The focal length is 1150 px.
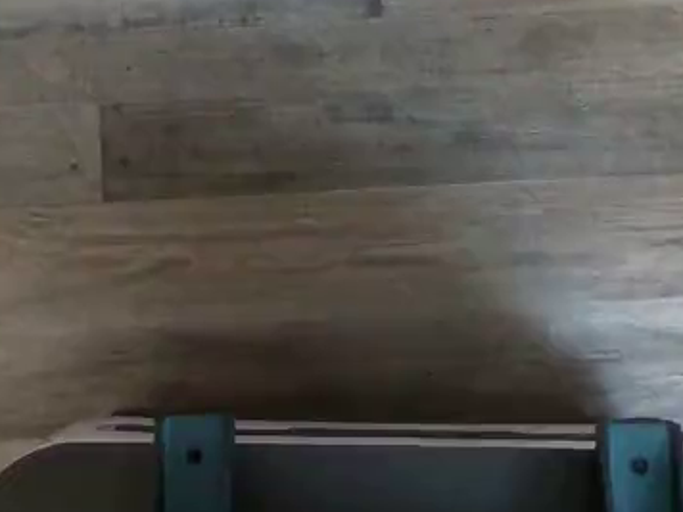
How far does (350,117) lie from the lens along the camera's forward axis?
0.96 metres

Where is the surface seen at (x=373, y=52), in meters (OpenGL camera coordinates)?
(0.026, 0.169, -0.962)

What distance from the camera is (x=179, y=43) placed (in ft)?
3.16

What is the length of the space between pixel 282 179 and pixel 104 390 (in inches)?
9.13

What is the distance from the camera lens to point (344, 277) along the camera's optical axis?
0.96 meters

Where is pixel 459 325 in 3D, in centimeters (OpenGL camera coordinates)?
(9.7, -5.7, -96.1)

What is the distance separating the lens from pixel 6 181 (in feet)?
3.16

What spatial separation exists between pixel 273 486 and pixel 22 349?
40.5 centimetres

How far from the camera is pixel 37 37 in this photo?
96.4 centimetres

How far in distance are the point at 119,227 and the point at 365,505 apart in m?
0.42

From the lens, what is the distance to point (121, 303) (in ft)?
3.16

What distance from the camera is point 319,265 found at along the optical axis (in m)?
0.96

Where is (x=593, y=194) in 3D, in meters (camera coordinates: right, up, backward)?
(0.207, 0.050, -0.961)

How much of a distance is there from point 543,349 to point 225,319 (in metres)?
0.26

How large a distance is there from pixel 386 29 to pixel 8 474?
502 millimetres

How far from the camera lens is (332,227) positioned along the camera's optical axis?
96.1cm

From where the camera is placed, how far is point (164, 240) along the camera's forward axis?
0.96 m

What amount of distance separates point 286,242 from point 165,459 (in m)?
0.37
